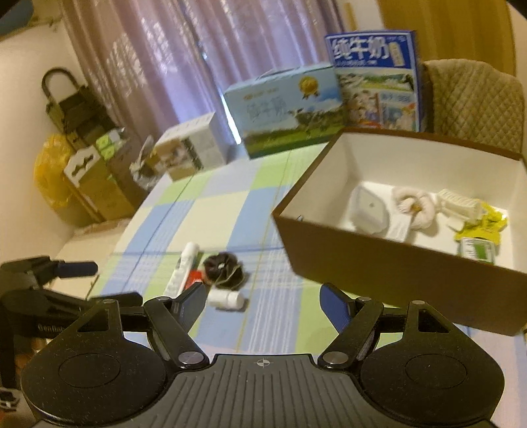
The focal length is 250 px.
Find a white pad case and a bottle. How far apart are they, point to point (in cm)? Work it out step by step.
White pad case: at (367, 209), depth ~ 34.3 cm
Bottle: at (227, 299), depth ~ 33.4 cm
Difference across the image ~ 24.0 cm
Depth difference = 34.3 - 33.4 = 0.9 cm
Straight-line distance = sqrt(difference across the image**2 + depth difference**2) = sqrt(24.0**2 + 0.9**2) = 24.0 cm
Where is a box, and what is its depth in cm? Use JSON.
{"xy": [379, 263], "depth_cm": 23.1}
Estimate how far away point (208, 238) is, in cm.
48.2
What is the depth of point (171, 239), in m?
0.52
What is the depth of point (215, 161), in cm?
67.8
